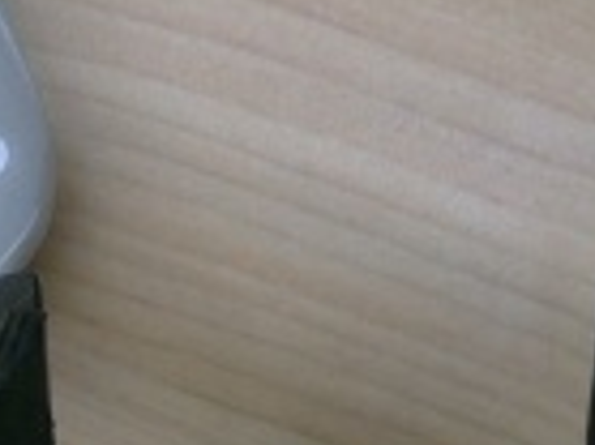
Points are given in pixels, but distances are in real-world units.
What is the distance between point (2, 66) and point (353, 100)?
0.218 feet

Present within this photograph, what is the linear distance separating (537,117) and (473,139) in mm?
13

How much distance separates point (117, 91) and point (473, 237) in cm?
7.2

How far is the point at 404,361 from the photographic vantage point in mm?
166

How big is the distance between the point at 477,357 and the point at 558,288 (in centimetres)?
2.0

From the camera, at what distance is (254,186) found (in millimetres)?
174

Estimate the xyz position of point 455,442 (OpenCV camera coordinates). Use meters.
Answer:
(0.027, 0.039, 0.162)

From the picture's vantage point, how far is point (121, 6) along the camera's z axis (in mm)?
184

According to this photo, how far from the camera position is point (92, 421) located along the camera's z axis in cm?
16.0

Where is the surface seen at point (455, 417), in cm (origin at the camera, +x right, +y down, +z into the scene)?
(2.8, 3.4, 16.4)

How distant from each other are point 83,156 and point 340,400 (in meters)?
0.07

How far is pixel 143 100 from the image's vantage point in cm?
17.8

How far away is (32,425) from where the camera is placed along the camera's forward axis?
3.48 inches

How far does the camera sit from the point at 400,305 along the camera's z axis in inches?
6.65

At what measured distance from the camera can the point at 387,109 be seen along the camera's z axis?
0.591 feet

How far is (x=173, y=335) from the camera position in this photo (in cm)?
16.5

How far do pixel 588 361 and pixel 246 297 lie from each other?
0.204 feet

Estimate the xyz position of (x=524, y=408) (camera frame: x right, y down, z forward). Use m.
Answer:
(0.040, 0.033, 0.165)
